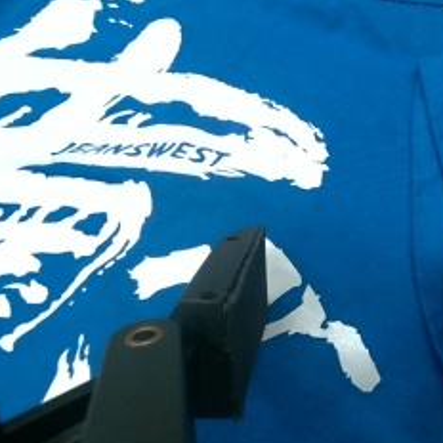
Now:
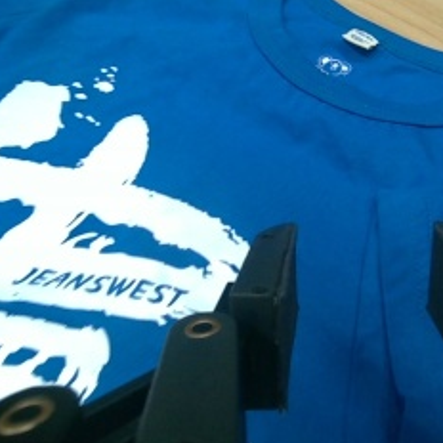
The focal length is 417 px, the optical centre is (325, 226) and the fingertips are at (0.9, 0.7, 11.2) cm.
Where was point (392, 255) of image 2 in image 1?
[440, 110]
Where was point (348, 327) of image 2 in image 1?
[402, 175]
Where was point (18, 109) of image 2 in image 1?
[52, 19]
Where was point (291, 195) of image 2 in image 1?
[329, 72]
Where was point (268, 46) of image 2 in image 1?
out of view
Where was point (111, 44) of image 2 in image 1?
out of view
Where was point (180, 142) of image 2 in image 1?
[213, 35]
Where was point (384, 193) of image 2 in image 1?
[424, 61]
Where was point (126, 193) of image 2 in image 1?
[162, 78]
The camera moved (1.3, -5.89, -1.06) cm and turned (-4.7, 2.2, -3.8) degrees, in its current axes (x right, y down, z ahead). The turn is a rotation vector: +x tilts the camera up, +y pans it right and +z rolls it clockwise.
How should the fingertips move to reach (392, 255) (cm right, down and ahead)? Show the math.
In image 1: (440, 110)
Lens distortion: small
Without the rotation = (440, 110) rotated by (4.7, -2.2, 3.8) degrees = (434, 81)
Parallax in y = 81 − 255 = -174 px
Pixels from centre = 81 − 226 = -145 px
Depth = (focal length × move down − pixels from centre × move ahead) ÷ parallax = (417 × (-5.89) − (-145) × (-1.06)) ÷ (-174) = (-2456.13 − 153.7) ÷ (-174) = -2609.83 ÷ (-174) = 15.0 cm
Right of the camera = (x − centre x) × depth ÷ focal length = (392 − 325) × 15.0 ÷ 417 = 2.4 cm
Down from the camera = (y − centre y) × depth ÷ focal length = (255 − 226) × 15.0 ÷ 417 = 1.0 cm
From the fingertips = (right, down, depth) − fingertips = (2.4, 1.0, 15.0) − (0.9, 0.7, 11.2) = (1.5, 0.3, 3.8) cm
Would closing now pinch that exact spot? no
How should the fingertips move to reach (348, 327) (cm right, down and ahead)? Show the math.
In image 1: (402, 175)
Lens distortion: small
Without the rotation = (402, 175) rotated by (4.7, -2.2, 3.8) degrees = (391, 145)
Parallax in y = 145 − 327 = -182 px
Pixels from centre = 145 − 226 = -81 px
Depth = (focal length × move down − pixels from centre × move ahead) ÷ parallax = (417 × (-5.89) − (-81) × (-1.06)) ÷ (-182) = (-2456.13 − 85.86) ÷ (-182) = -2541.99 ÷ (-182) = 14.0 cm
Right of the camera = (x − centre x) × depth ÷ focal length = (348 − 325) × 14.0 ÷ 417 = 0.8 cm
Down from the camera = (y − centre y) × depth ÷ focal length = (327 − 226) × 14.0 ÷ 417 = 3.4 cm
From the fingertips = (right, down, depth) − fingertips = (0.8, 3.4, 14.0) − (0.9, 0.7, 11.2) = (-0.1, 2.7, 2.8) cm
Would closing now pinch that exact spot? no
